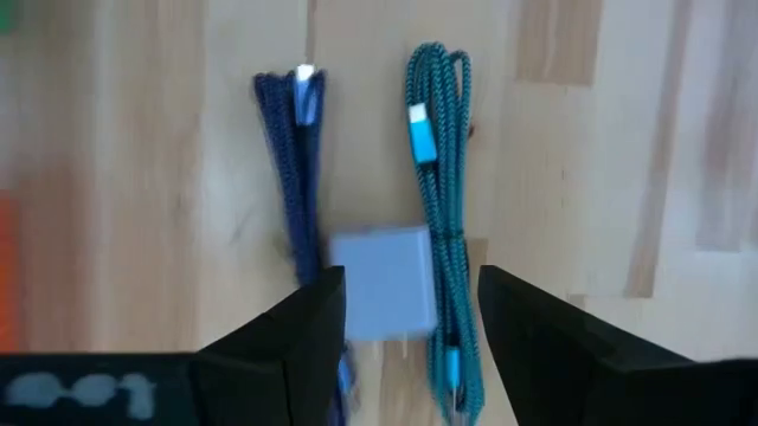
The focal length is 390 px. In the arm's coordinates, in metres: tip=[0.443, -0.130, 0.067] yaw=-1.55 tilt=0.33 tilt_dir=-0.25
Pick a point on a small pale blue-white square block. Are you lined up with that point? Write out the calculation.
Small pale blue-white square block: at (381, 285)
Going straight down, the gripper lands at: (396, 260)
Gap right in the picture ≈ -0.006 m
Gap up in the picture ≈ -0.010 m
Picture right, in the arm's axes = (cos(yaw), sin(yaw)) = (cos(-1.55), sin(-1.55)) = (0.021, -1.000)
Picture up, in the arm's axes = (-sin(yaw), cos(yaw)) = (1.000, 0.021)
Move = gap right · picture right + gap up · picture up = -0.006 · (0.021, -1.000) + (-0.010) · (1.000, 0.021) = (-0.010, 0.006) m
Goal = tip + move = (0.443, -0.130) + (-0.010, 0.006) = (0.433, -0.124) m
Distance to move = √((-0.010)² + 0.006²) = 0.012 m
Lined up (within 0.02 m)? 0.012 < 0.02, so yes
